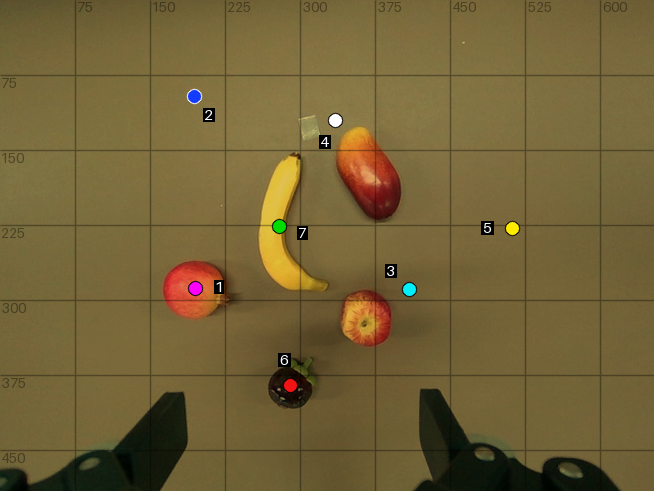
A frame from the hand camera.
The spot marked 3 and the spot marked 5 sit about 16.4 cm from each other.
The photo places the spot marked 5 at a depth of 54.3 cm.
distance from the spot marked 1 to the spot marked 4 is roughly 28.8 cm
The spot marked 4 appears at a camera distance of 53.0 cm.
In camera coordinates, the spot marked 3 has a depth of 56.1 cm.
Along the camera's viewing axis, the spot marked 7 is 52.3 cm out.
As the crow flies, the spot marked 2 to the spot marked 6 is 41.2 cm.
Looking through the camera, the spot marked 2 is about 53.1 cm away.
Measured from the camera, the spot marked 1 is 50.5 cm away.
